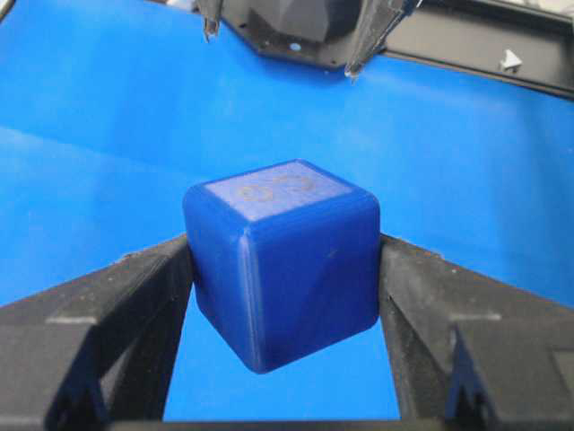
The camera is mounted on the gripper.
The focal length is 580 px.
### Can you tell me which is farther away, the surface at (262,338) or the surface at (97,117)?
The surface at (97,117)

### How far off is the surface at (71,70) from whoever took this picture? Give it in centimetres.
56.2 cm

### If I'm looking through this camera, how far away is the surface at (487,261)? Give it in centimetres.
53.0 cm

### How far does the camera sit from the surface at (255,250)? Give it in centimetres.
12.3 cm

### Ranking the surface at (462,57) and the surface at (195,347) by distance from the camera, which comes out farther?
The surface at (462,57)

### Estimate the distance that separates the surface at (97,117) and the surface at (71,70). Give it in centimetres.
6.6 cm

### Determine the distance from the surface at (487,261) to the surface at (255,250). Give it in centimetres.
45.2 cm

